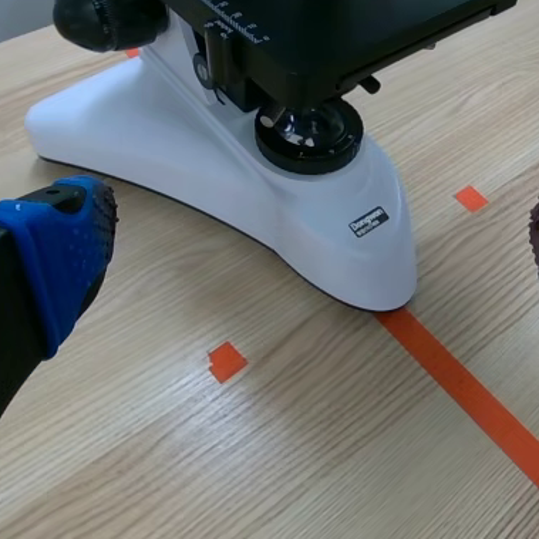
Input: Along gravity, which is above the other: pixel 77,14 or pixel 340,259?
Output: Pixel 77,14
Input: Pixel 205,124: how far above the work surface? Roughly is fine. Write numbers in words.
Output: Seven centimetres
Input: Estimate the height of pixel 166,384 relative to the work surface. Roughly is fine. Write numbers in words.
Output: Zero centimetres
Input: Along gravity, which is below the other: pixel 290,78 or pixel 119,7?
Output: Pixel 119,7
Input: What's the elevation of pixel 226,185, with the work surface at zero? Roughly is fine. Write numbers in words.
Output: Five centimetres
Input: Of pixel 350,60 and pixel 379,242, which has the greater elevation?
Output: Pixel 350,60
